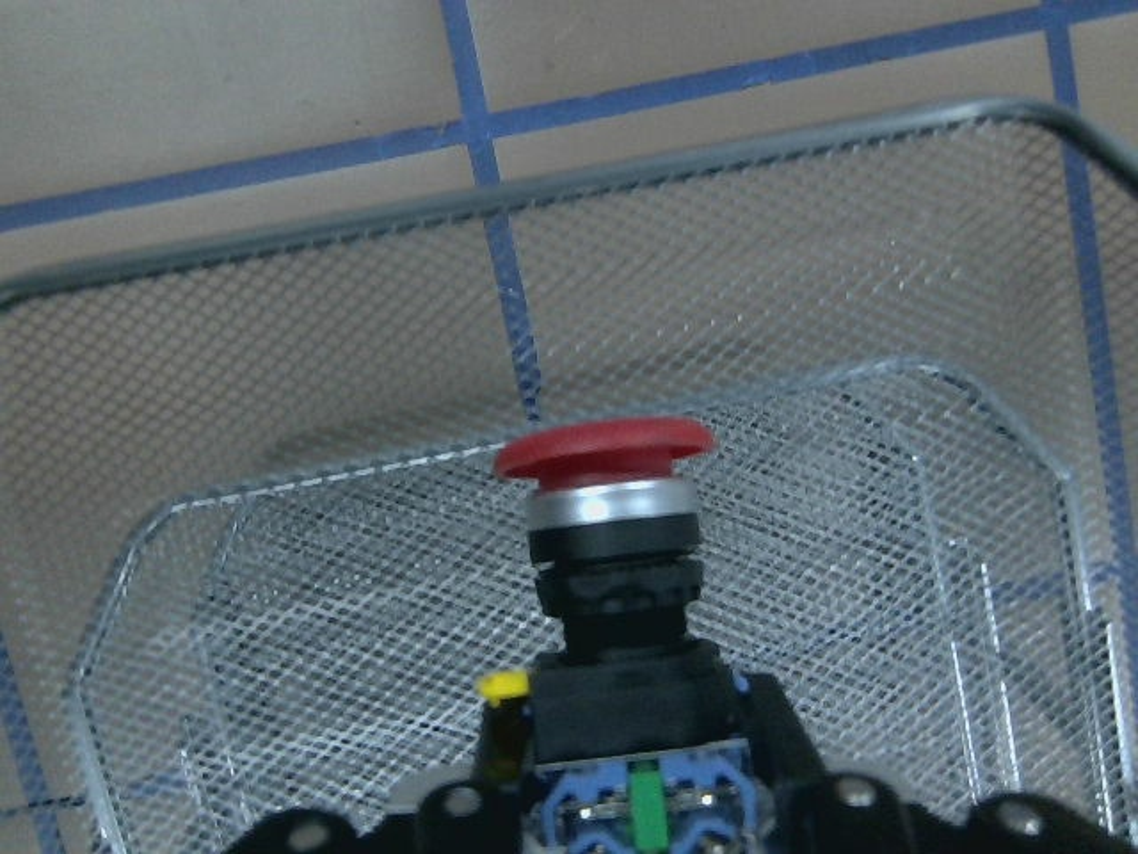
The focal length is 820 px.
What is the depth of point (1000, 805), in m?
0.106
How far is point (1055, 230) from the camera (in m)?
0.338
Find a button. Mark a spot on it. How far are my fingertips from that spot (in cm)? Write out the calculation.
Where the fingertips would meet: pixel (635, 730), depth ~ 16.0 cm
Button: pixel (605, 467), depth ~ 15.8 cm
Ahead = object depth - fingertip depth = 15.8 - 16.0 = -0.2 cm
Right of the fingertips ~ -0.6 cm
Down from the fingertips ~ -5.1 cm
Total distance = sqrt(ahead**2 + right**2 + down**2) = sqrt((-0.2)**2 + (-0.6)**2 + (-5.1)**2) = 5.1 cm
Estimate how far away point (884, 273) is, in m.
0.336
